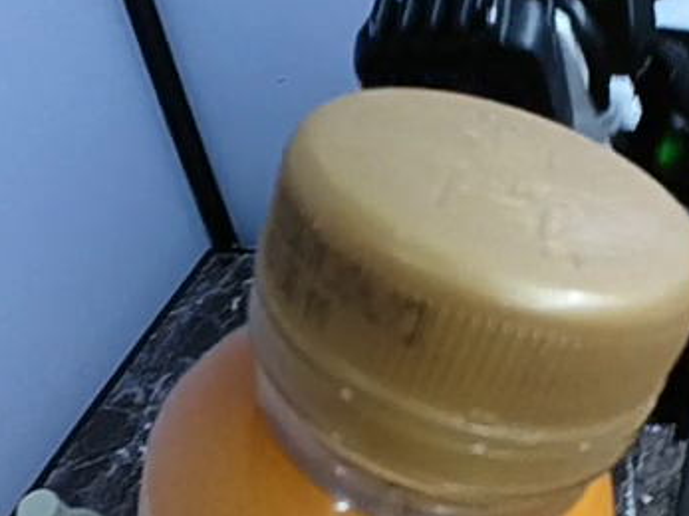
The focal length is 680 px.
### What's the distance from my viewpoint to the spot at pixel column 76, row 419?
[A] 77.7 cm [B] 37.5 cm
A

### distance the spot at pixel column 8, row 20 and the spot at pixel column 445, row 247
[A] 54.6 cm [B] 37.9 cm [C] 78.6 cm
C

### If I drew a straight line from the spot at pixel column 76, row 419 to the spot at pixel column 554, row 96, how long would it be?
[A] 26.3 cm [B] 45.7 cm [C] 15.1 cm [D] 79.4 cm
D

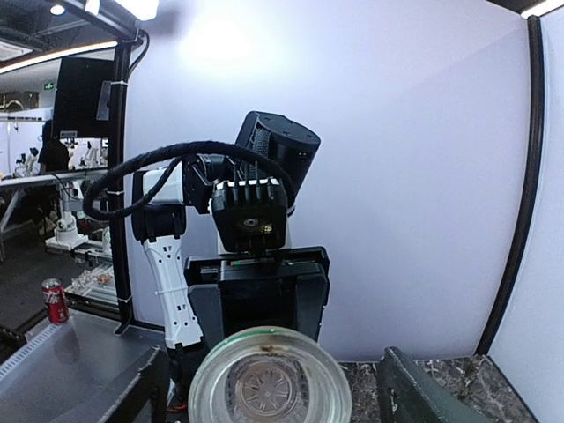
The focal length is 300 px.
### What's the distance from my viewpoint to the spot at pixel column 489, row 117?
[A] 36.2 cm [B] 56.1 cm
B

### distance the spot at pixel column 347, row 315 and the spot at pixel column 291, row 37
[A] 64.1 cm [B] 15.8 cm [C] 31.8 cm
A

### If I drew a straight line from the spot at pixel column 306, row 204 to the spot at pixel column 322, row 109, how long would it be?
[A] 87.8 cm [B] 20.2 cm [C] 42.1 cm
B

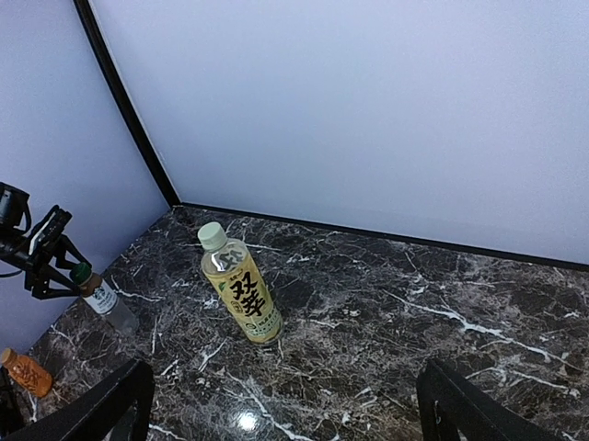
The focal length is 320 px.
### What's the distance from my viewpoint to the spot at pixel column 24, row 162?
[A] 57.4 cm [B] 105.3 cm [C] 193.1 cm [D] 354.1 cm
A

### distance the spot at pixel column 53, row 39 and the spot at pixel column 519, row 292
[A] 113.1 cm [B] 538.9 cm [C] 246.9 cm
A

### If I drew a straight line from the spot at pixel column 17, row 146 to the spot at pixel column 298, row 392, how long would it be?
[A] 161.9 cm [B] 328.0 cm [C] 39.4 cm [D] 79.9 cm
D

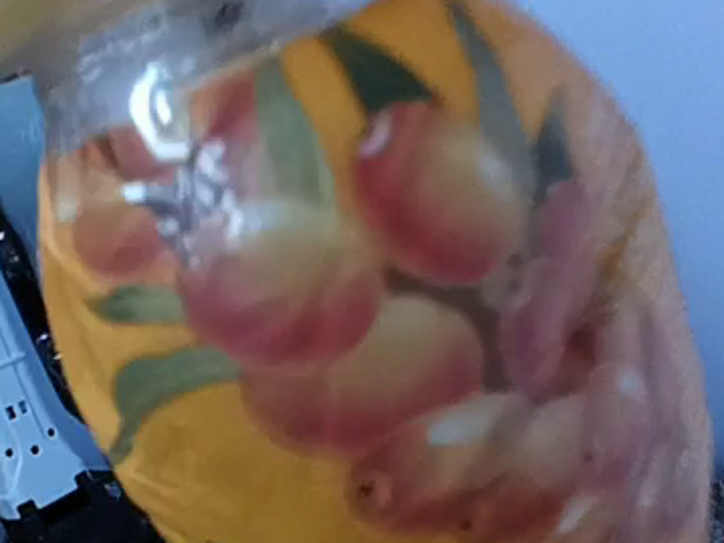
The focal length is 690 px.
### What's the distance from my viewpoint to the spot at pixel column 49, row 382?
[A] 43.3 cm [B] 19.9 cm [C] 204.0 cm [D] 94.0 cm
A

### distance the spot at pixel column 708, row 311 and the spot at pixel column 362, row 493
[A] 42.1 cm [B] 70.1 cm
B

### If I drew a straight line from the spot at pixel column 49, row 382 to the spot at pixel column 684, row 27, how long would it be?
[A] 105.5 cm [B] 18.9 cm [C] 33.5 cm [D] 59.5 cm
D

